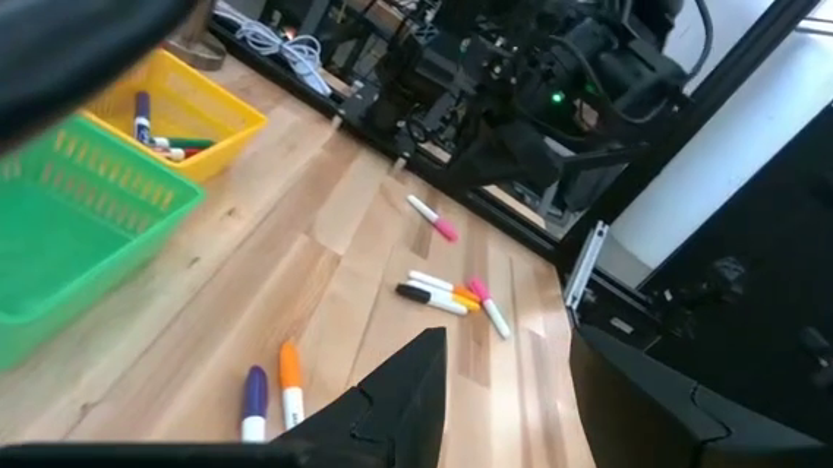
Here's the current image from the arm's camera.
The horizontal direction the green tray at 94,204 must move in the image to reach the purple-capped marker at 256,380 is right.
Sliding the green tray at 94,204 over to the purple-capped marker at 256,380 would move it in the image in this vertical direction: down.
